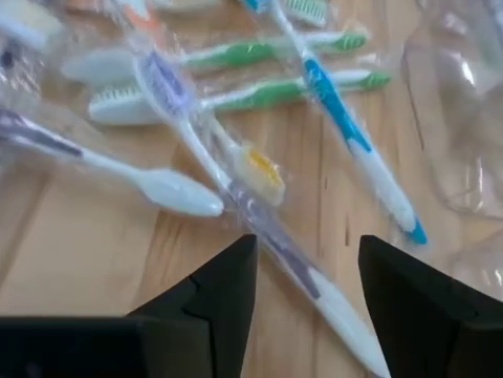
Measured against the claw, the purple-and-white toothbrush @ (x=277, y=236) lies left.
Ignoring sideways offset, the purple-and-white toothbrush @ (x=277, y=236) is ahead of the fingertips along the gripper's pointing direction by 4 centimeters.
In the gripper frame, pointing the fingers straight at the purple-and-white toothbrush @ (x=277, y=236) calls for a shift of 1 centimeter left and 2 centimeters down.
